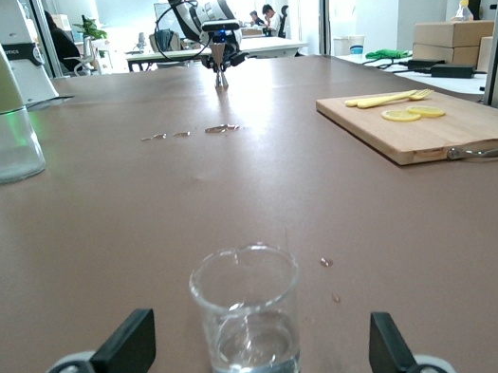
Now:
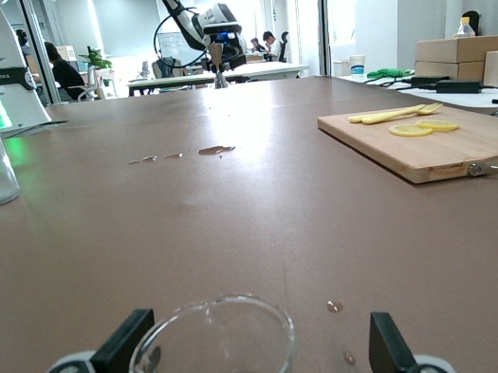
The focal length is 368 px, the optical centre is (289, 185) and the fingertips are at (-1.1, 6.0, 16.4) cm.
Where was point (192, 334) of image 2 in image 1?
[225, 274]
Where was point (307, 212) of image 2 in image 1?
[305, 187]
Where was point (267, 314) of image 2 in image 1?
[280, 257]
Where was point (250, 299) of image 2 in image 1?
[267, 247]
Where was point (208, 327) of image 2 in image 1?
[237, 267]
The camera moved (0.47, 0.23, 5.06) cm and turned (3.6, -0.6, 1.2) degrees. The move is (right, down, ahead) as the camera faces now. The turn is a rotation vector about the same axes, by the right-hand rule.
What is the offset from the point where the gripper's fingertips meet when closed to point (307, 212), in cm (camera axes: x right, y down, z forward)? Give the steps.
In image 1: (305, 187)
Lens distortion: small
With the camera's turn undone = (305, 187) rotated by (-3.6, 0.6, -1.2) degrees = (309, 210)
Parallax in x = 309 - 307 = 2 px, too small to triangulate
Depth ~ 33.4 cm
Right of the camera = (x - centre x) * depth / focal length = (307 - 289) * 33.4 / 368 = 1.6 cm
Down from the camera = (y - centre y) * depth / focal length = (212 - 185) * 33.4 / 368 = 2.5 cm
Offset = (right, down, depth) - fingertips = (1.6, 2.5, 33.4) - (-1.1, 6.0, 16.4) = (2.7, -3.5, 17.0) cm
If I closed now, would that point be between the fingertips? no
